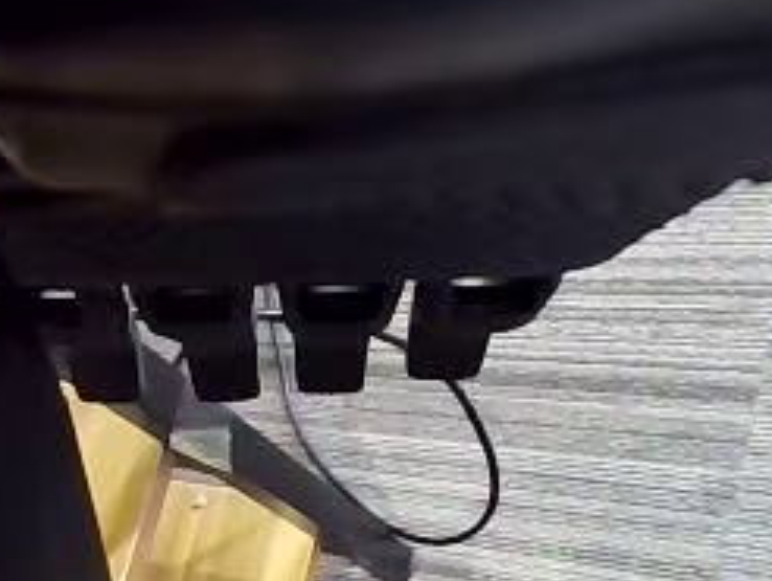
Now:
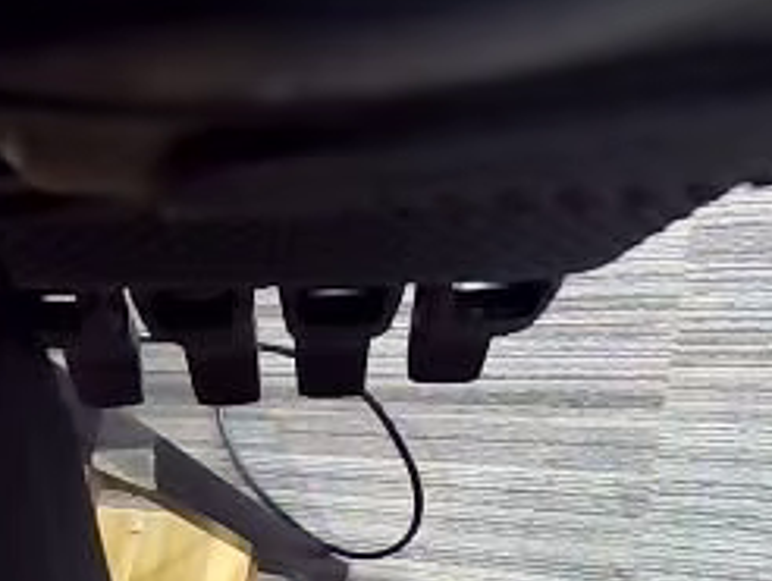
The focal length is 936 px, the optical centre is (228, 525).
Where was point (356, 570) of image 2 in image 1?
[420, 555]
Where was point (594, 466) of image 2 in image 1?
[678, 459]
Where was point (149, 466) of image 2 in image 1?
[224, 446]
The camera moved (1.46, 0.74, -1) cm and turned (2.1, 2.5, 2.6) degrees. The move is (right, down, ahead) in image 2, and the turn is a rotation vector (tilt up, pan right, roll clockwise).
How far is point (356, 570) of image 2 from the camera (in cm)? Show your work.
Match in image 1: (420, 555)
Lens distortion: small
Corrected for the turn = (420, 555) rotated by (-2.1, -2.5, -2.6) degrees = (380, 581)
Shift in x = 380 - 356 = 24 px
Pixels from centre = 380 - 228 = 152 px
Depth = (focal length * move right - pixels from centre * move ahead) / shift = (936 * 1.46 - 152 * (-1)) / 24 = (1366.56 - (-152)) / 24 = 1518.56 / 24 = 63.3 cm
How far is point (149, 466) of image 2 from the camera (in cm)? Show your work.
Match in image 1: (224, 446)
Lens distortion: small
Corrected for the turn = (224, 446) rotated by (-2.1, -2.5, -2.6) degrees = (180, 482)
Shift in x = 180 - 149 = 31 px
Pixels from centre = 180 - 228 = -48 px
Depth = (focal length * move right - pixels from centre * move ahead) / shift = (936 * 1.46 - (-48) * (-1)) / 31 = (1366.56 - 48) / 31 = 1318.56 / 31 = 42.5 cm
